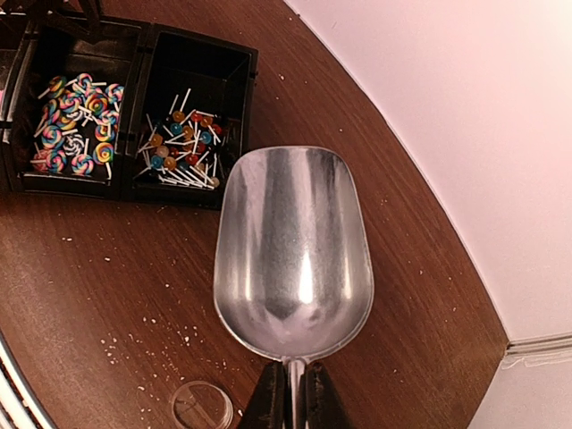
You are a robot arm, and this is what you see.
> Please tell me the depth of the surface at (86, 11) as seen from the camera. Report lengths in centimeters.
18.9
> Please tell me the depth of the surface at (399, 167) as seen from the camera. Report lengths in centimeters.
54.6
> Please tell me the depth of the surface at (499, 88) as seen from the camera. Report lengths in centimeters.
40.7
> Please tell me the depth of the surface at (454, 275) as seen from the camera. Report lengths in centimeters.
51.5
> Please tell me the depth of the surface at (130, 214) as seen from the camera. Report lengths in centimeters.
31.2
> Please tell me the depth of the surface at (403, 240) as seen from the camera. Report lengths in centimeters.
48.2
